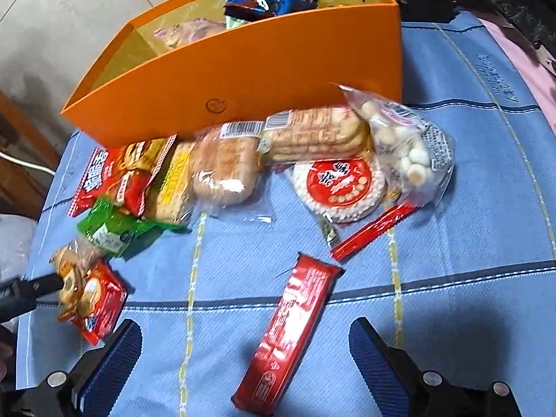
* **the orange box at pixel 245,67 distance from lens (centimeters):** 17
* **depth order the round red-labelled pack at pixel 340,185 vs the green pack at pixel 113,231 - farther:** green pack
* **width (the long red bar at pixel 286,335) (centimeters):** 3
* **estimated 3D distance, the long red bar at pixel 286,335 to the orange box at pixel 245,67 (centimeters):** 19
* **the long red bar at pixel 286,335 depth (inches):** 7
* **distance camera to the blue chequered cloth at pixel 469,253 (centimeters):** 15
